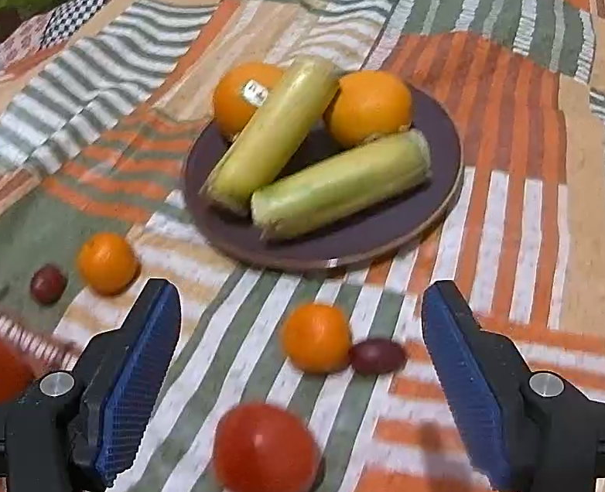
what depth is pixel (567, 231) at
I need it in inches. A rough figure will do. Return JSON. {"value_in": 11}
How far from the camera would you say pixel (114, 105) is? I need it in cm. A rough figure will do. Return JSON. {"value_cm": 42}
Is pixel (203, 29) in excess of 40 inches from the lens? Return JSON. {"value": false}
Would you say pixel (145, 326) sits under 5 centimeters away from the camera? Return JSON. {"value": false}
